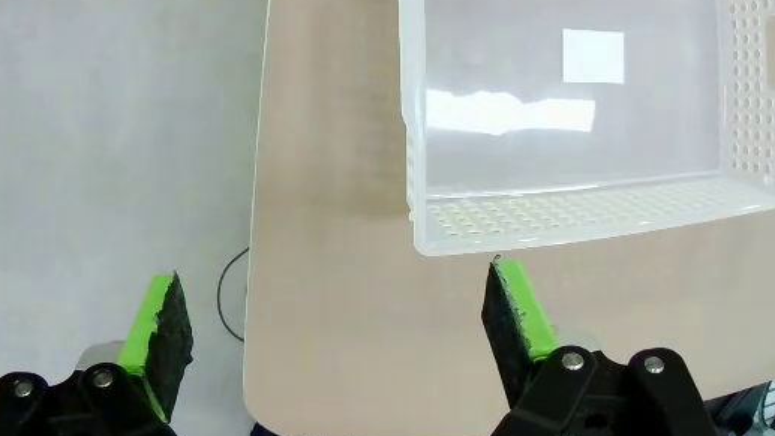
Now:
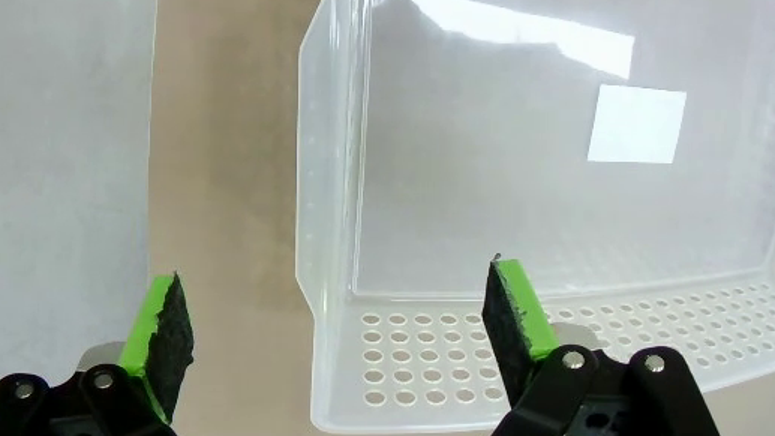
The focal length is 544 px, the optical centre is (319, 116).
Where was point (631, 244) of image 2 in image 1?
[611, 150]
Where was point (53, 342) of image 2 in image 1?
hidden
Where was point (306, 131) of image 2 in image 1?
[407, 18]
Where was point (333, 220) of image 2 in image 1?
[425, 76]
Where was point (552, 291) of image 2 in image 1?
[560, 190]
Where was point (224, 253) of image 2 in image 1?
[319, 172]
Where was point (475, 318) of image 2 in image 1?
[510, 206]
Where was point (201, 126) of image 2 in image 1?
[305, 71]
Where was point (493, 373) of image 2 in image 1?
[534, 225]
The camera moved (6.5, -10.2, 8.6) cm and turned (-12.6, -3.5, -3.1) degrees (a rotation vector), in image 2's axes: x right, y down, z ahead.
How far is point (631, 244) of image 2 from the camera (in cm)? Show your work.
Same point in image 1: (611, 150)
Lens distortion: too large to triangulate
Estimated depth ≈ 23.7 cm
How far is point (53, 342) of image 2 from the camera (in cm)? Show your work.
Same point in image 1: hidden, so can't triangulate
Estimated depth ≈ 131.7 cm
